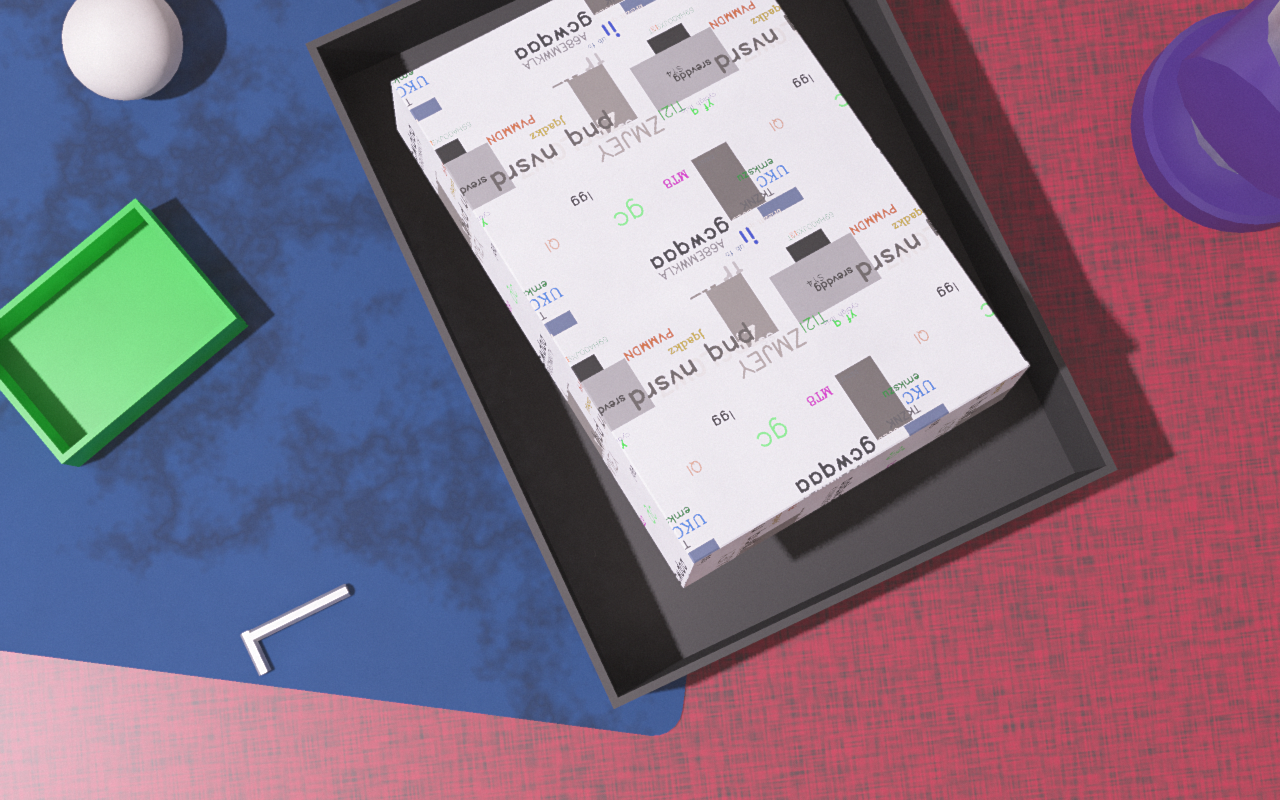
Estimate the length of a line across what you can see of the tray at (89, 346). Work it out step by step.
True size ≈ 13.0 cm
Endpoints: (16, 407), (192, 261)
Size in the image = √((192 − 16)² + (407 − 261)²) = 229 px
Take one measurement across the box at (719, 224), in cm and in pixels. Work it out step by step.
True size ≈ 21.0 cm
Endpoints: (531, 343), (867, 133)
Size in the image = √((867 − 531)² + (343 − 133)²) = 396 px
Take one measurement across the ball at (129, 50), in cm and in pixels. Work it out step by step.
True size ≈ 6.4 cm
Endpoints: (64, 50), (182, 50)
Size in the image = 182 − 64 = 118 px
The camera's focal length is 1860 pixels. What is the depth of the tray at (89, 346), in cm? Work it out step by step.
Depth = focal length × true size ÷ size in the image = 1860 × 13.0 ÷ 229 = 105.6 cm
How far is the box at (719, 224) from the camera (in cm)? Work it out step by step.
Depth = focal length × true size ÷ size in the image = 1860 × 21.0 ÷ 396 = 98.6 cm
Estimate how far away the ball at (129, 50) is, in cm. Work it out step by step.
Depth = focal length × true size ÷ size in the image = 1860 × 6.4 ÷ 118 = 100.9 cm
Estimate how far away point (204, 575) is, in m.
1.07
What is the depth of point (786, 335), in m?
0.94
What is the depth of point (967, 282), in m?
0.96
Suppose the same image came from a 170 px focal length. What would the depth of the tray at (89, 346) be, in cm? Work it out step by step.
Depth = focal length × true size ÷ size in the image = 170 × 13.0 ÷ 229 = 9.7 cm
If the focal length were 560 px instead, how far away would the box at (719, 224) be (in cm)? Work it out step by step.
Depth = focal length × true size ÷ size in the image = 560 × 21.0 ÷ 396 = 29.7 cm
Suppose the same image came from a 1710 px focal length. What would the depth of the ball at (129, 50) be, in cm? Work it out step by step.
Depth = focal length × true size ÷ size in the image = 1710 × 6.4 ÷ 118 = 92.7 cm
